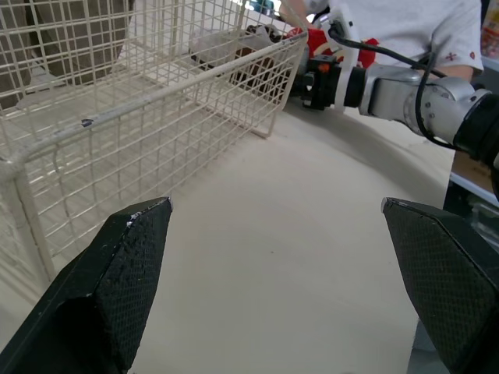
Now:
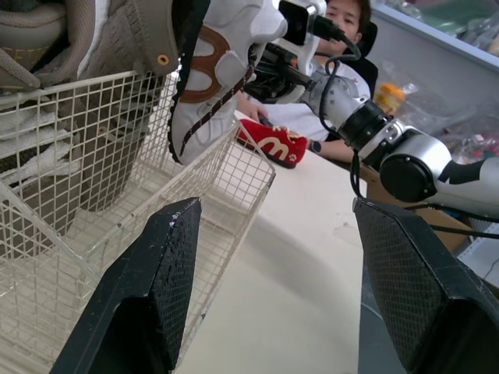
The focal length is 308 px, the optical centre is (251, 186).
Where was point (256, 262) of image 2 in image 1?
[287, 167]
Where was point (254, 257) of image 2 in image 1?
[286, 162]
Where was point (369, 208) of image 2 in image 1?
on the gripper
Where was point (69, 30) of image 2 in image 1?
out of view
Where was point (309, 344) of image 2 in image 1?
[347, 265]
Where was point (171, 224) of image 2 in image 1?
on the gripper
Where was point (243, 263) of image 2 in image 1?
[269, 166]
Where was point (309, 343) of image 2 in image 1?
[348, 264]
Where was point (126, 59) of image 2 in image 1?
out of view
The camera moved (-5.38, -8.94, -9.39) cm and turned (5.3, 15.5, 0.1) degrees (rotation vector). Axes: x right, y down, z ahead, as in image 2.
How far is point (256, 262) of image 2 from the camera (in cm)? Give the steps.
Match in image 1: (287, 167)
Lens distortion: small
Corrected for the turn = (287, 167) rotated by (-5.3, -15.5, -0.1) degrees = (203, 196)
Disparity in y = 196 - 262 = -66 px
Pixels from centre = 196 - 186 = 10 px
Depth = (focal length * move down - pixels from centre * move ahead) / disparity = (308 * (-8.94) - 10 * (-9.39)) / (-66) = (-2753.52 - (-93.9)) / (-66) = -2659.62 / (-66) = 40.3 cm
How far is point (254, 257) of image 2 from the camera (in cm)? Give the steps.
Match in image 1: (286, 162)
Lens distortion: small
Corrected for the turn = (286, 162) rotated by (-5.3, -15.5, -0.1) degrees = (202, 191)
Disparity in y = 191 - 257 = -66 px
Pixels from centre = 191 - 186 = 5 px
Depth = (focal length * move down - pixels from centre * move ahead) / disparity = (308 * (-8.94) - 5 * (-9.39)) / (-66) = (-2753.52 - (-46.95)) / (-66) = -2706.57 / (-66) = 41.0 cm
